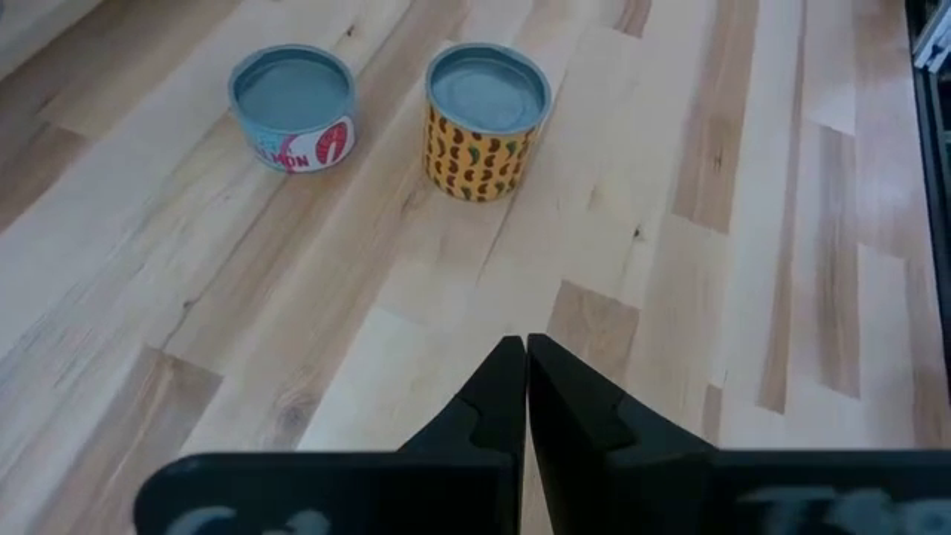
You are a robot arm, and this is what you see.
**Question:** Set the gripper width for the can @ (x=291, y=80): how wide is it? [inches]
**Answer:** 2.4 inches.

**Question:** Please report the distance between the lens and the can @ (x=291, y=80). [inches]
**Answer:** 10.4 inches.

